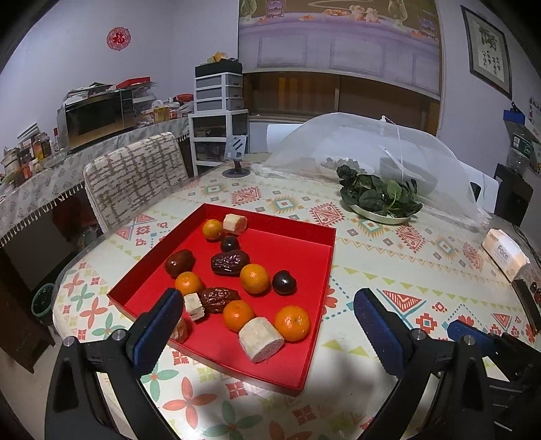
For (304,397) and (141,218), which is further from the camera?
(141,218)

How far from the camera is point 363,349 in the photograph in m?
0.18

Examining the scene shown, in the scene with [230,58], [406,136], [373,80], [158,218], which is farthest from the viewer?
[230,58]

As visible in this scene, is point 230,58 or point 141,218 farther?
point 230,58

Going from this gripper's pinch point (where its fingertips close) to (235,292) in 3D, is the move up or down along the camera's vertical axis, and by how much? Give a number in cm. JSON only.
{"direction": "down", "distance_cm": 3.6}

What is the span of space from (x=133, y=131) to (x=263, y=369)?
4.595 ft

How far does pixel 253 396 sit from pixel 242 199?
382 mm

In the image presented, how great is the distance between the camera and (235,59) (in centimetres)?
117.6

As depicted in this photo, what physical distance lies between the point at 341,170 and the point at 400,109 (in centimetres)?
129.0

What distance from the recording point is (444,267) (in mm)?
273

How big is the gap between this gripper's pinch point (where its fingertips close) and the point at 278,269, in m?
0.15

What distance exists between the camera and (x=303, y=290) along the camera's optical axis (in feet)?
0.82

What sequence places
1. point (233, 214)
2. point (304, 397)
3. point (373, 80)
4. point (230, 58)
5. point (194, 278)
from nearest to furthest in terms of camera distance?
point (304, 397)
point (194, 278)
point (233, 214)
point (373, 80)
point (230, 58)

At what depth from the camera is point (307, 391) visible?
14.9 cm

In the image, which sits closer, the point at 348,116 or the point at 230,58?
the point at 348,116

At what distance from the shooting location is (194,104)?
4.419 feet

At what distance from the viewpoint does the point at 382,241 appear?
33.8 cm

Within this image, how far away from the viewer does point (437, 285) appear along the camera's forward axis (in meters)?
0.24

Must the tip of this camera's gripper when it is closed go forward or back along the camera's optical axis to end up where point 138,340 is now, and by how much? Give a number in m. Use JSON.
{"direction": "back", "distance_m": 0.070}

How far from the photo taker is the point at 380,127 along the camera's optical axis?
50.5 centimetres

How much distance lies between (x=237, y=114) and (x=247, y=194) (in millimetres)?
1186

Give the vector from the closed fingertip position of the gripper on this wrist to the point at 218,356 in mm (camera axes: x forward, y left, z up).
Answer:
(44, 50, -92)

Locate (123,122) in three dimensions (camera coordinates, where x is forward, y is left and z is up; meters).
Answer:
(0.949, 0.925, 0.677)

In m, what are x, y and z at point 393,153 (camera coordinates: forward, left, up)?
(0.529, -0.383, 0.233)

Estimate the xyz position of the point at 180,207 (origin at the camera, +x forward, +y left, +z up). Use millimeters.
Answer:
(420, 192, 46)

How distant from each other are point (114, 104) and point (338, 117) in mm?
1264

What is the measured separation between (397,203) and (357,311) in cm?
37.2
